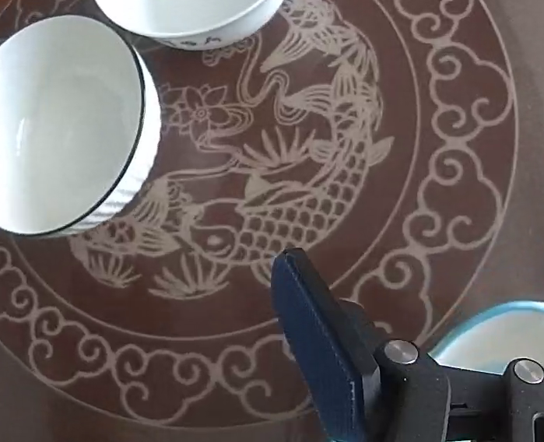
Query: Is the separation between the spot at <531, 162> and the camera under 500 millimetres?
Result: yes
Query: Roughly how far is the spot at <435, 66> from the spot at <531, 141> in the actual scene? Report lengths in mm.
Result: 65
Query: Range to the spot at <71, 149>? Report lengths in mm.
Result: 238
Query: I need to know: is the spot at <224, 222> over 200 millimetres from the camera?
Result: yes
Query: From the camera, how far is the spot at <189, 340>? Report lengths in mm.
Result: 241
